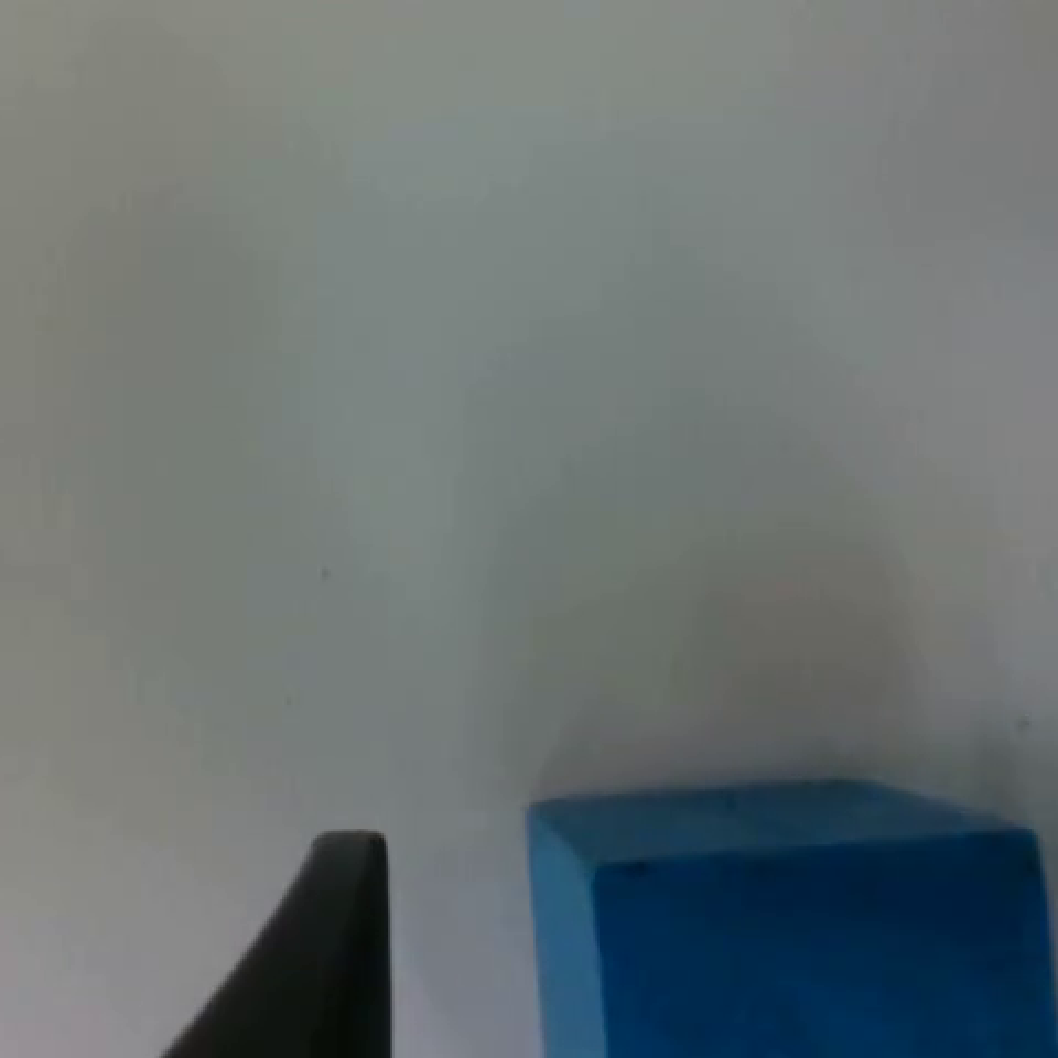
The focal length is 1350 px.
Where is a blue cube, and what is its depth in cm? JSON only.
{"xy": [792, 924], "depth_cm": 14.4}
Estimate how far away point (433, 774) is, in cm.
19.1
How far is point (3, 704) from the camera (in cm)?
18.9
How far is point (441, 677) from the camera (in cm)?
19.3
